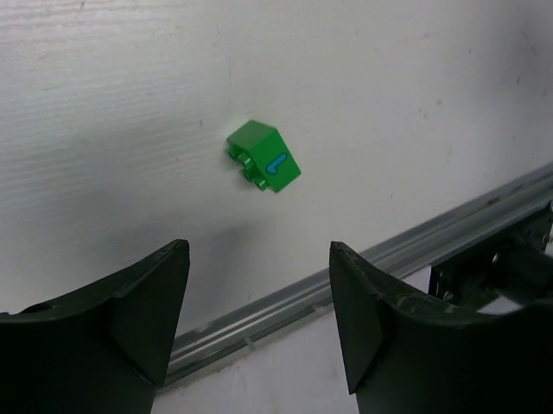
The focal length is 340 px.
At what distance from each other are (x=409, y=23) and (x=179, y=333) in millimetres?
260

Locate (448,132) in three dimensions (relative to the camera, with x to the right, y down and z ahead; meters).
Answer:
(0.150, -0.065, 0.282)

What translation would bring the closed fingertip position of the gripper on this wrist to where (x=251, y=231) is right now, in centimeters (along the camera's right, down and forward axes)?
(-0.7, -0.3, 7.7)

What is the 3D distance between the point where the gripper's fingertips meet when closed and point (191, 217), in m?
0.069

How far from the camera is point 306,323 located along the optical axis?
0.283m

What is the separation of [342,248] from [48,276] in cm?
15.3

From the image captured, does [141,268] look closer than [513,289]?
Yes

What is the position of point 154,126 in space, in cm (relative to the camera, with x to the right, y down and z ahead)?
(-6.0, -4.4, 17.5)

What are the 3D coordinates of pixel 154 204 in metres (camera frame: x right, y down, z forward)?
(-0.065, -0.003, 0.190)

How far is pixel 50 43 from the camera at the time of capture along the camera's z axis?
0.472 feet

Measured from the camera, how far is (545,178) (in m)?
0.390

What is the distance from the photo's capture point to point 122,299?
0.085 meters

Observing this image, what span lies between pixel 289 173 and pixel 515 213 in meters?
0.330

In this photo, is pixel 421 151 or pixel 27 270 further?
pixel 421 151

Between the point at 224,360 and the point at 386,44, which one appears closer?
the point at 386,44

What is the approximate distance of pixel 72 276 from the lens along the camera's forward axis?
18.3 cm

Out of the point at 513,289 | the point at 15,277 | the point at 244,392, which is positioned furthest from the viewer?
the point at 513,289

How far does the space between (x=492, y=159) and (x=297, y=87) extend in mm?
235

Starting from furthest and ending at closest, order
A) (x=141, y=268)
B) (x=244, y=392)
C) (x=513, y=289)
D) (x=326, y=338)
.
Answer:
(x=513, y=289) > (x=326, y=338) > (x=244, y=392) > (x=141, y=268)

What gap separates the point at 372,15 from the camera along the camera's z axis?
8.28 inches

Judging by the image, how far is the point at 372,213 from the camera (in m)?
0.274

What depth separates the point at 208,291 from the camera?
228 mm

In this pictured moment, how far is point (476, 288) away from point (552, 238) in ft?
0.519

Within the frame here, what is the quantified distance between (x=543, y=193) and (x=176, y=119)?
432 mm

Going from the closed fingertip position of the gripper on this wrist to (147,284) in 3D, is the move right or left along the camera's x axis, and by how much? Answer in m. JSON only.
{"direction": "left", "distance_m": 0.031}

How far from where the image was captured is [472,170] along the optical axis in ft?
1.036

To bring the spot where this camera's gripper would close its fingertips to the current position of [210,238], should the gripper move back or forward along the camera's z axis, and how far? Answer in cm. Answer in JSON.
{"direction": "forward", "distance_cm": 6.5}
